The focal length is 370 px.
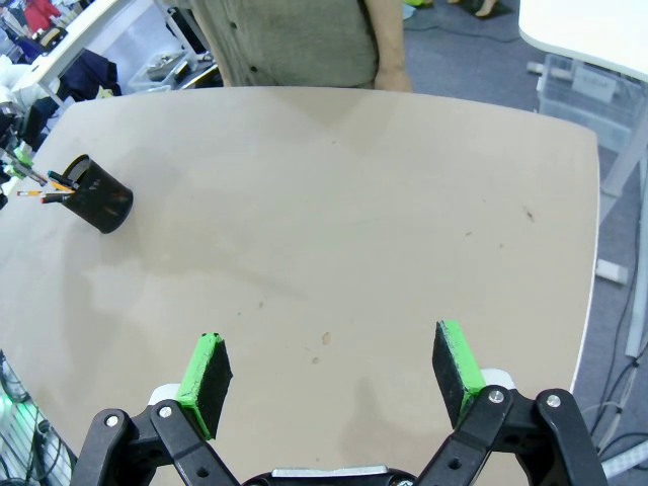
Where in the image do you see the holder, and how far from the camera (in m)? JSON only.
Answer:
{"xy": [100, 201], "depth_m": 0.454}

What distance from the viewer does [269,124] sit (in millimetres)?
475

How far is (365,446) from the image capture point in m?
0.28

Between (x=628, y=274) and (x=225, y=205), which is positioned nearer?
(x=225, y=205)

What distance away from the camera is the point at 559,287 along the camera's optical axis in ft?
0.93

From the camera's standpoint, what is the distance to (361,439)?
0.28 m

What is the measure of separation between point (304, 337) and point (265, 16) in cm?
49.4

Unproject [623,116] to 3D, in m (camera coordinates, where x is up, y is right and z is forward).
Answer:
(0.609, 1.353, 1.178)

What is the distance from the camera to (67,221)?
0.55m

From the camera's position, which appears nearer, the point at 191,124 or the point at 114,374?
the point at 114,374

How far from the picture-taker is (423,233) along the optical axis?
13.59 inches

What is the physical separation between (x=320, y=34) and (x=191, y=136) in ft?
0.88

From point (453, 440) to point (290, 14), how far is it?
0.60 metres

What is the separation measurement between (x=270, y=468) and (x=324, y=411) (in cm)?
7.6

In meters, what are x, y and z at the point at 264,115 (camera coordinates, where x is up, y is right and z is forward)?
(0.189, -0.084, 0.486)

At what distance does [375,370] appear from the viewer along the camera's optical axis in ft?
1.00

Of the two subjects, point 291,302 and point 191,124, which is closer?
point 291,302

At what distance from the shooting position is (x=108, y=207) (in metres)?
0.47
